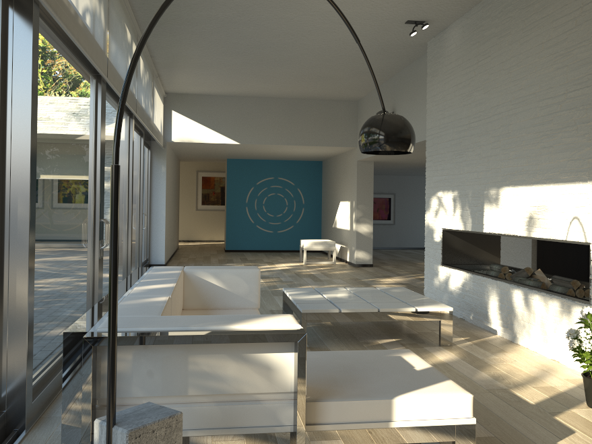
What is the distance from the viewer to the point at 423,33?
6.59 meters

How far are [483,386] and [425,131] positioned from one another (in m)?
4.33

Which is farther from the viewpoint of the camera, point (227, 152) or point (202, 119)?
point (227, 152)

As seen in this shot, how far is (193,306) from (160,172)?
6.66 metres

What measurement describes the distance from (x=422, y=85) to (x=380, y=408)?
594cm

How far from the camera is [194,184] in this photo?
58.1 feet

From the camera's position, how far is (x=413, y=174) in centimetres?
1527

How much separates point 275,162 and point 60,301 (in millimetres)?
10688

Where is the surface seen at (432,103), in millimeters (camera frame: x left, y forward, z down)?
(-1564, 6773, -1356)

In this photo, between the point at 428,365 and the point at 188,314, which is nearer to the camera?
the point at 428,365

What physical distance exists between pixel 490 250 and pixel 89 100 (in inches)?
175

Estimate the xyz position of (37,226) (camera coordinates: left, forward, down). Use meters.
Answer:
(1.36, 3.15, 0.02)

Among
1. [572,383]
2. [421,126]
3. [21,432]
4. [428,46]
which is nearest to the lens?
[21,432]

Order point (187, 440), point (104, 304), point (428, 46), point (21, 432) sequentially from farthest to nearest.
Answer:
1. point (428, 46)
2. point (21, 432)
3. point (104, 304)
4. point (187, 440)

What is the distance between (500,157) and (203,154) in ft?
28.6

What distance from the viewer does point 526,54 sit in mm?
4745

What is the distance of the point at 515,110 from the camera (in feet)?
16.1

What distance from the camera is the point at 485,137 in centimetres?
545

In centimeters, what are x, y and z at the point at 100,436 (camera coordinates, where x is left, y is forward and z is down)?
(55, 172, 61)

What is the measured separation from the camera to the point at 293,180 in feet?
46.7

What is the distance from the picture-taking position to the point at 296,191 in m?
14.3

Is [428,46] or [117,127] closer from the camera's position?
[117,127]

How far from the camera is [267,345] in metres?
2.23
